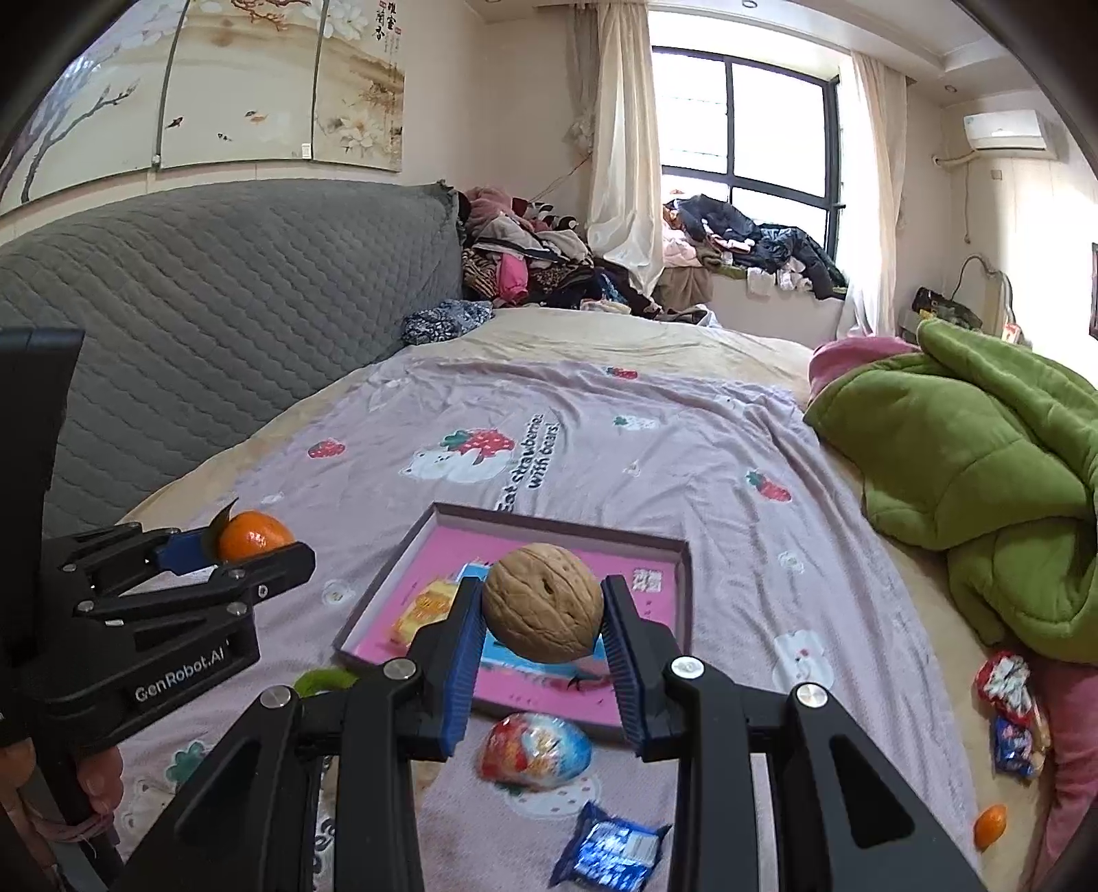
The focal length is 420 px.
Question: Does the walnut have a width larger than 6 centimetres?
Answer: no

